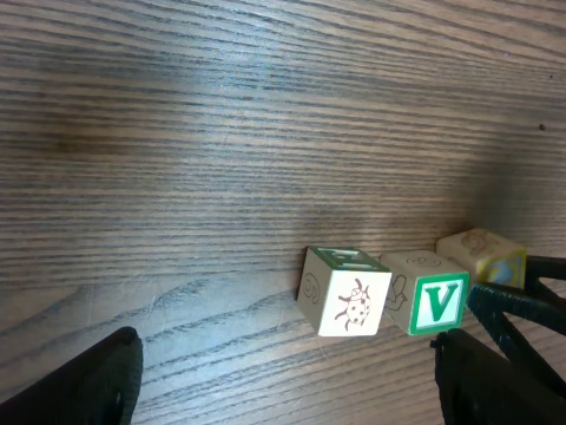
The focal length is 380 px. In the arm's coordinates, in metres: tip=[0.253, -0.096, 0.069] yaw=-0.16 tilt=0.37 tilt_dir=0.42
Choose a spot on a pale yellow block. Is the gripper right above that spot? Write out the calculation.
Pale yellow block: pixel (491, 255)
Going straight down, the gripper lands at: (228, 245)
Offset right in the image: about 0.122 m
Offset up in the image: about -0.008 m
Image right, in the arm's axes = (cos(yaw), sin(yaw)) = (cos(-0.16), sin(-0.16)) = (0.987, -0.159)
Image up, in the arm's axes = (-sin(yaw), cos(yaw)) = (0.159, 0.987)
Move = offset right * image right + offset up * image up = 0.122 * (0.987, -0.159) + (-0.008) * (0.159, 0.987) = (0.119, -0.027) m
Goal = tip + move = (0.253, -0.096) + (0.119, -0.027) = (0.372, -0.123) m
Distance to move = sqrt(0.119^2 + (-0.027)^2) = 0.122 m
Lined up (within 0.02 m)? 0.122 >= 0.02, so no
